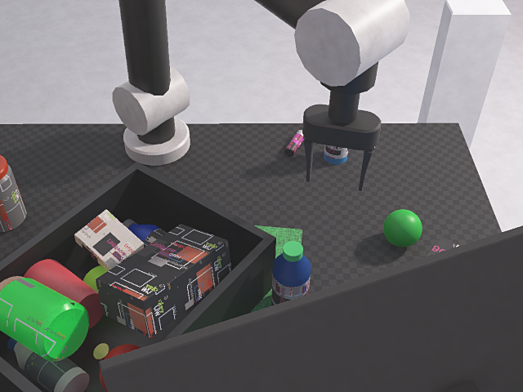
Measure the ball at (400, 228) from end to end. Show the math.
Actual size ≈ 6.4 cm
Opposite edges: (383, 228), (421, 228)
Size in pixels = 421 - 383 = 38 px
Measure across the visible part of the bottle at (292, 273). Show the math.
Actual size ≈ 5.7 cm
Opposite edges: (272, 272), (310, 274)
Size in pixels = √((310 - 272)² + (274 - 272)²) = 38 px
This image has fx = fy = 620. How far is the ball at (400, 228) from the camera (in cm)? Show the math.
Distance from the camera = focal length × actual size / size in pixels = 620 × 6.4 / 38 = 104.4 cm
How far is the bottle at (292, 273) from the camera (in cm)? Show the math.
Distance from the camera = focal length × actual size / size in pixels = 620 × 5.7 / 38 = 93.0 cm
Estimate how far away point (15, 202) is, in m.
1.11
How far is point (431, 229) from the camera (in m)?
1.15
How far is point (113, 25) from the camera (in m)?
3.01
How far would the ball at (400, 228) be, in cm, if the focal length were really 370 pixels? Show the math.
Distance from the camera = focal length × actual size / size in pixels = 370 × 6.4 / 38 = 62.3 cm
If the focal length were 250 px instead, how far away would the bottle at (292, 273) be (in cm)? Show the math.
Distance from the camera = focal length × actual size / size in pixels = 250 × 5.7 / 38 = 37.5 cm
